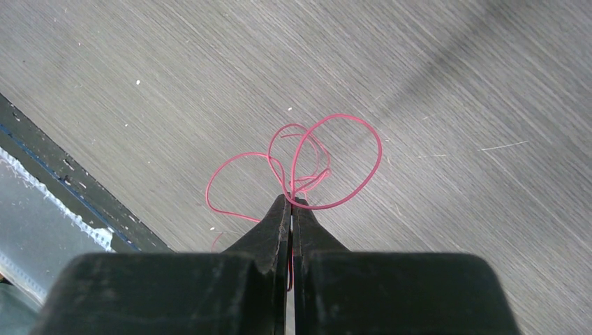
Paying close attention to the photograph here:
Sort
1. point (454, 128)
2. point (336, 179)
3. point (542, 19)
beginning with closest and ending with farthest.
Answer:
point (542, 19) → point (454, 128) → point (336, 179)

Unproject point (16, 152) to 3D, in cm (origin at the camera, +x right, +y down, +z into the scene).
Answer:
(-43.5, -2.5, 46.3)

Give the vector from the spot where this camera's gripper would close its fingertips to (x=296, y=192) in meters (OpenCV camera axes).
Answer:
(0.002, 0.007, 0.152)

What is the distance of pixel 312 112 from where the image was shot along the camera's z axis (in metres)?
0.260

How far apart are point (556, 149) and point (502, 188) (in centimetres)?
4.3

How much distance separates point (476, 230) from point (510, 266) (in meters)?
0.044

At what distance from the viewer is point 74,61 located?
337 millimetres

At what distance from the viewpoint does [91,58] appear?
0.326 metres

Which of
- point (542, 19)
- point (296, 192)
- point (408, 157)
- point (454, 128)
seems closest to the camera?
point (542, 19)

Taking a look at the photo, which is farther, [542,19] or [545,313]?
[545,313]

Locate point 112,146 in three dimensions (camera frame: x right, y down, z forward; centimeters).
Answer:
(-23.4, -2.7, 37.8)

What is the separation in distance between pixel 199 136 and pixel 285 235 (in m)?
0.251

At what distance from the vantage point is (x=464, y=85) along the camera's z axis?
0.210 metres

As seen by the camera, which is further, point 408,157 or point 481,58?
point 408,157

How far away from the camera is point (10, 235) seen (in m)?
0.612

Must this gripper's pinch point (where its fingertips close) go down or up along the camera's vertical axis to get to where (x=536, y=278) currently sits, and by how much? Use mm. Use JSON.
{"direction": "down", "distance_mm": 75}

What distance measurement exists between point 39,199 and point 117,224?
17.2cm

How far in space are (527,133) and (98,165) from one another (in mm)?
472

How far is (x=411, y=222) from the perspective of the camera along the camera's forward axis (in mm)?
271

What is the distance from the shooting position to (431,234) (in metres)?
0.269

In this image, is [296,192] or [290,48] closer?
[290,48]

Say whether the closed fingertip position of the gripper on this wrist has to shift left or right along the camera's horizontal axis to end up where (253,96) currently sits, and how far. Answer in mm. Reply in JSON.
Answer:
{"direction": "left", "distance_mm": 37}

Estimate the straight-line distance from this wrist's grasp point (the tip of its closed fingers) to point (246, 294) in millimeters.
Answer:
109

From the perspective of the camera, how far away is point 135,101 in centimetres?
32.9

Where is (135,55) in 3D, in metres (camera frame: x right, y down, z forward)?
(-0.165, -0.115, 0.303)

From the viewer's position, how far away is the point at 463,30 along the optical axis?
19.6 centimetres

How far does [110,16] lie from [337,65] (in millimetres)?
233
